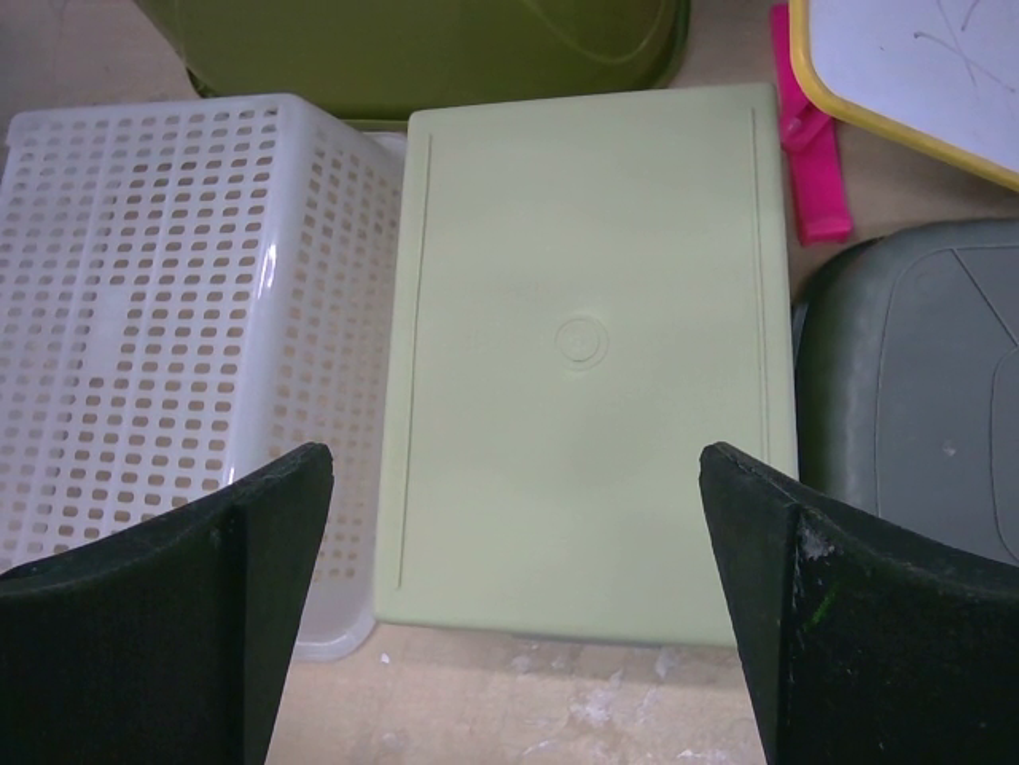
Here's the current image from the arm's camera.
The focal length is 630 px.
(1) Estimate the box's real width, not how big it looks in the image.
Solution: about 186 millimeters
